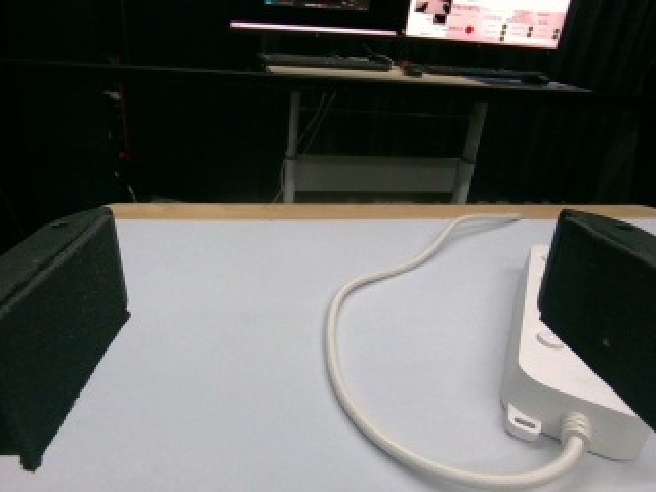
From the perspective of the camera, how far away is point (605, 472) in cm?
23.3

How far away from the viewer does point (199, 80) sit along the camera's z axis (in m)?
1.095

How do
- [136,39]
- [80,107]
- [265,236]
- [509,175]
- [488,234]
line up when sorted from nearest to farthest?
1. [265,236]
2. [488,234]
3. [80,107]
4. [136,39]
5. [509,175]

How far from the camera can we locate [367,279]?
0.378 meters

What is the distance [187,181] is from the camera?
2.050 m

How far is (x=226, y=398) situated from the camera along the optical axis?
0.249 m

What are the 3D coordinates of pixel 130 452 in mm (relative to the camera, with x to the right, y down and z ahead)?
(-97, 101, 211)

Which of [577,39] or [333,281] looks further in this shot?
[577,39]

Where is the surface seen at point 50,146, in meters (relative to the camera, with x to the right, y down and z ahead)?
(-0.882, -0.316, 1.351)

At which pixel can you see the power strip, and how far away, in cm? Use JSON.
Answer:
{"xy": [560, 378], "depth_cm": 24.6}

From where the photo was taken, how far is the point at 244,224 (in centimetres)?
47.3

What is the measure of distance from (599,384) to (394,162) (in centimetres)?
188.5

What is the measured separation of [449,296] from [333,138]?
1.872 metres

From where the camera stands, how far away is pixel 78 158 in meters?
1.391

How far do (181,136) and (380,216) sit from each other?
1.633 m

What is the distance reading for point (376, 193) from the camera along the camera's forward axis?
221.2 centimetres

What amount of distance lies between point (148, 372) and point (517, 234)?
41.9cm

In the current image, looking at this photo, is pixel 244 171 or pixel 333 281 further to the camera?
pixel 244 171
